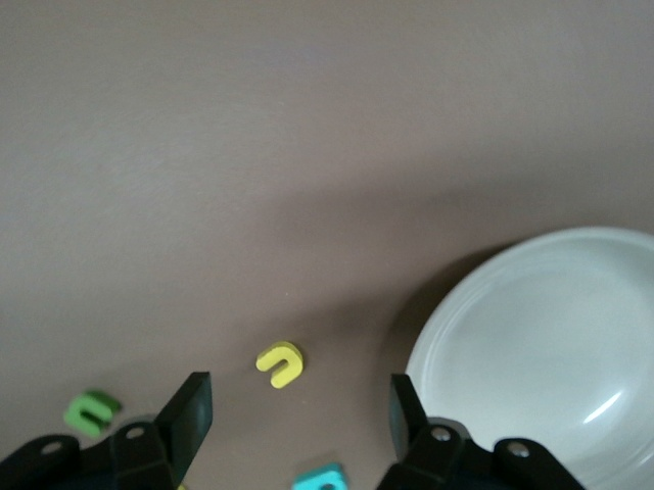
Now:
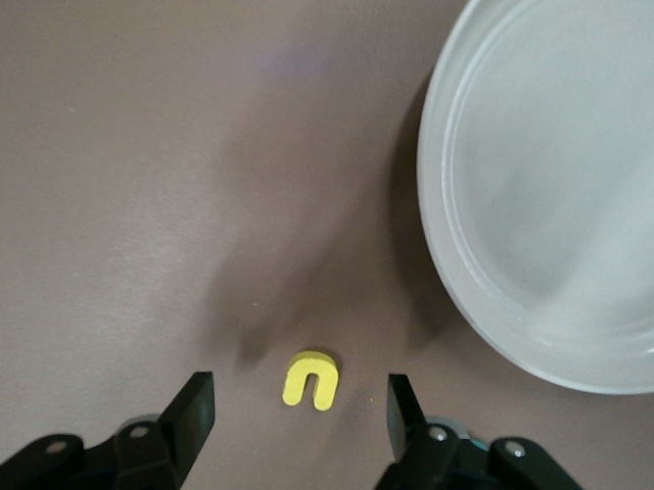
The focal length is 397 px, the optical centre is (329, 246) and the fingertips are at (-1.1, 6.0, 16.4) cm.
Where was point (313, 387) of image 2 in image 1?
[282, 368]
